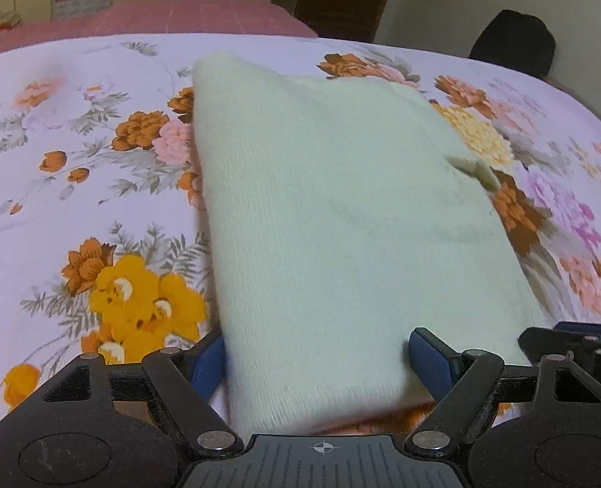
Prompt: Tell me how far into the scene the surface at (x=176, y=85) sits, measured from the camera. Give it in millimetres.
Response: 300 millimetres

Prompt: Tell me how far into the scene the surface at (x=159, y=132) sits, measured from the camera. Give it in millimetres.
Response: 257 millimetres

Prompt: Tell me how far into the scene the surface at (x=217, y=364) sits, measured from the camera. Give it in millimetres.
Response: 126 millimetres

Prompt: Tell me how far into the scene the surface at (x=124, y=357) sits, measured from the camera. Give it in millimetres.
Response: 142 millimetres

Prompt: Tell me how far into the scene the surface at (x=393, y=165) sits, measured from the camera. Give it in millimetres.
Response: 228 millimetres

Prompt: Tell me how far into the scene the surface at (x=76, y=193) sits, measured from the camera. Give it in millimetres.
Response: 201 millimetres

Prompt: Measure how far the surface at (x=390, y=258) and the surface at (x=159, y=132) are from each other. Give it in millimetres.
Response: 195 millimetres

